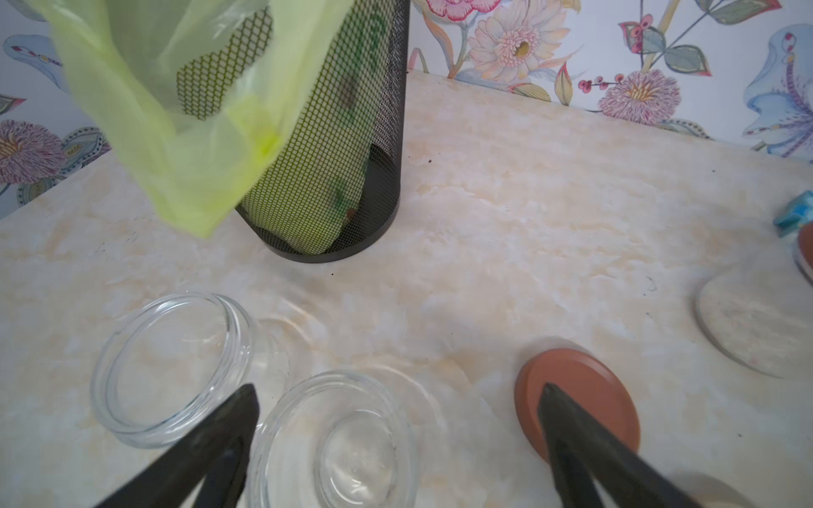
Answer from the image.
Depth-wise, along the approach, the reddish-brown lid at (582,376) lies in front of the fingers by 98 mm.
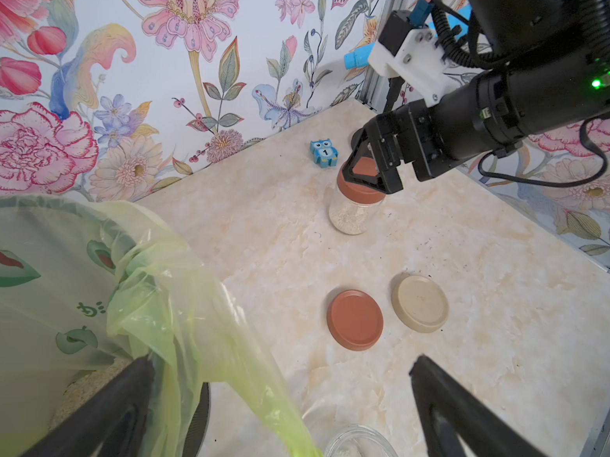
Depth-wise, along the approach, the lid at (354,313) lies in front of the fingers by 237 mm.
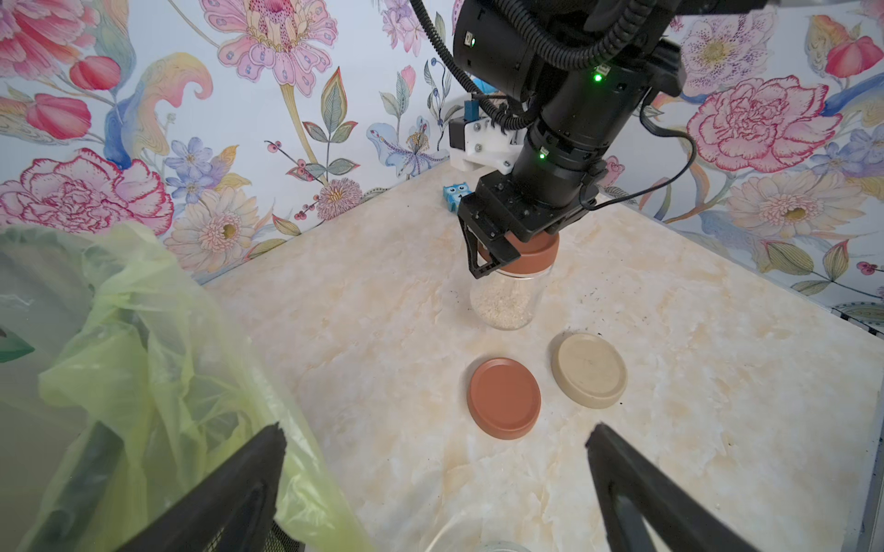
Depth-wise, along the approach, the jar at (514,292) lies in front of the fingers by 222 mm.
